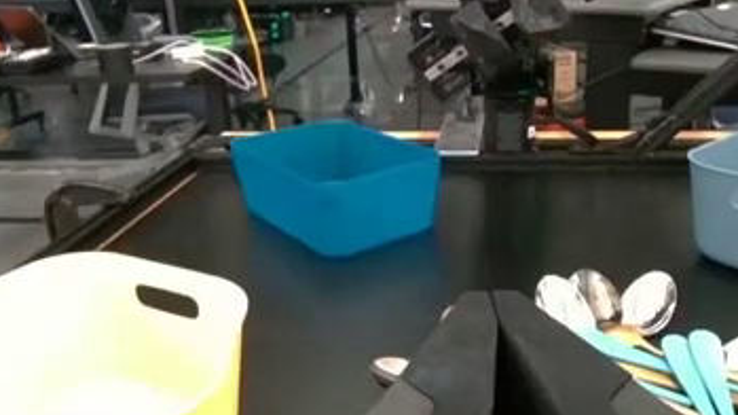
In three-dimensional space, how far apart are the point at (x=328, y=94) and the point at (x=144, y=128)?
912 mm

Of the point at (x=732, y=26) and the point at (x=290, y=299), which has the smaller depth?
the point at (x=290, y=299)

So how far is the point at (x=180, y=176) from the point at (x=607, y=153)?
464 mm

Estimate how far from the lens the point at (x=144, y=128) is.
3280 mm

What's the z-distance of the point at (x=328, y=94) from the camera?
3570 mm

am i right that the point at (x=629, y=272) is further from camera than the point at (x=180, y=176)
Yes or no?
no

